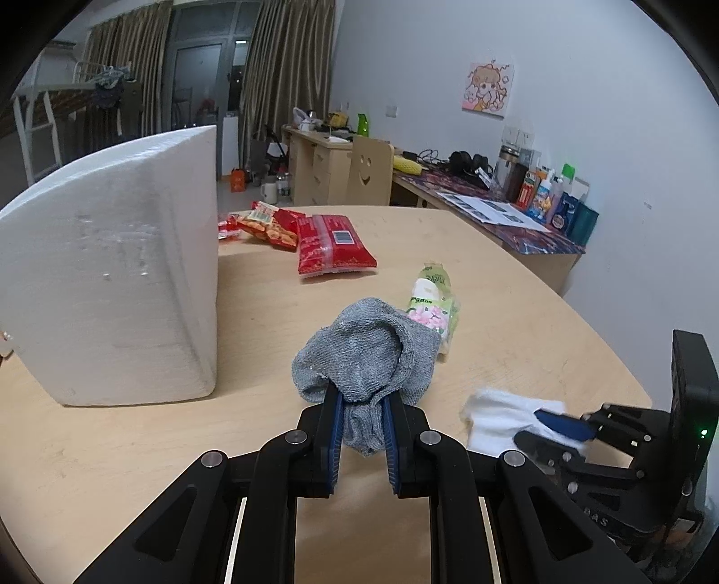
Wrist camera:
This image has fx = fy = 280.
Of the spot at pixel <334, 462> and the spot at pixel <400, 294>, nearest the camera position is the spot at pixel <334, 462>.
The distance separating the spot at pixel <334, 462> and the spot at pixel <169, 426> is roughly fourteen centimetres.
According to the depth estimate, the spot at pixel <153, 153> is seven centimetres from the camera.
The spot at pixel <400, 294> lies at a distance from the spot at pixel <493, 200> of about seventy-six centimetres.
